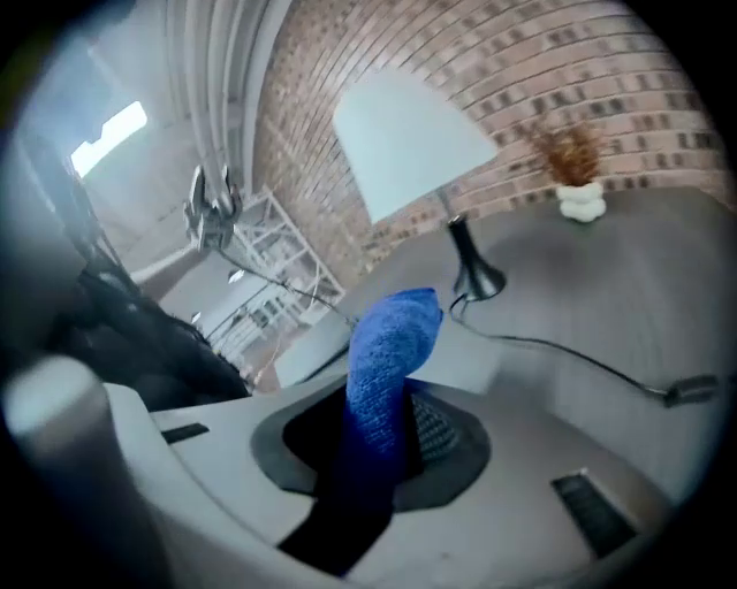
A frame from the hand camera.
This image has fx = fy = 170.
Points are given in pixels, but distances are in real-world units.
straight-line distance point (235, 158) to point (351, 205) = 1.99 m
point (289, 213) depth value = 1.93 m
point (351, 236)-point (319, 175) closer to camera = point (319, 175)
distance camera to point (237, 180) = 1.97 m
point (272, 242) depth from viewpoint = 2.39 m
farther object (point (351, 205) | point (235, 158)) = point (235, 158)
